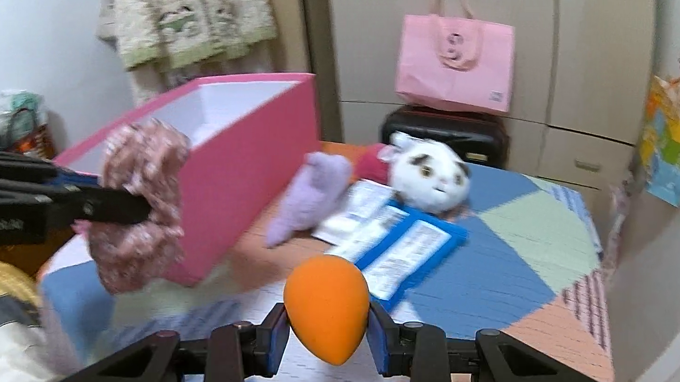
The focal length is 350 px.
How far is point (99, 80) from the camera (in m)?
1.20
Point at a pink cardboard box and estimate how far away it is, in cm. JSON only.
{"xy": [251, 128], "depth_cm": 32.6}
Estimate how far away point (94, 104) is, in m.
1.22
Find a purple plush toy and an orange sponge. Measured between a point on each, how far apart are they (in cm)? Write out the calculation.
Purple plush toy: at (319, 183), depth ≈ 29.6 cm
Orange sponge: at (327, 297), depth ≈ 13.4 cm
Offset across the image ≈ 6.8 cm
Depth offset = 29.6 - 13.4 = 16.2 cm
Total distance = √(offset across the image² + depth offset²) = √(6.8² + 16.2²) = 17.6 cm
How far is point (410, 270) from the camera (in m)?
0.27
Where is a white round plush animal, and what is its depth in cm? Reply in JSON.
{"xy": [428, 177], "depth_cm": 30.1}
